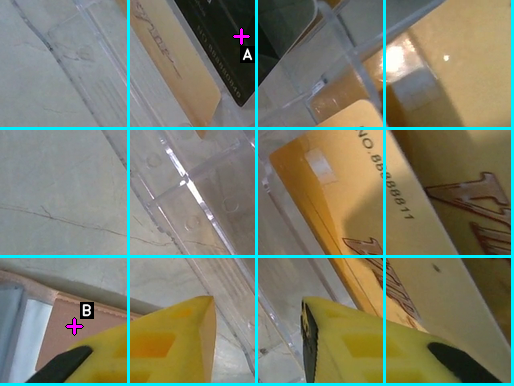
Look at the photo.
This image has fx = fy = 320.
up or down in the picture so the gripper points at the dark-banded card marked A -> up
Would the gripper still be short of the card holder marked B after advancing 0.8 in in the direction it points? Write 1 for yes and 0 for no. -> 1
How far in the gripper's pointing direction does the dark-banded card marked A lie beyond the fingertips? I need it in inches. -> 1.0
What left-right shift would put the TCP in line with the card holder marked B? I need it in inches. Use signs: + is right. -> -3.8
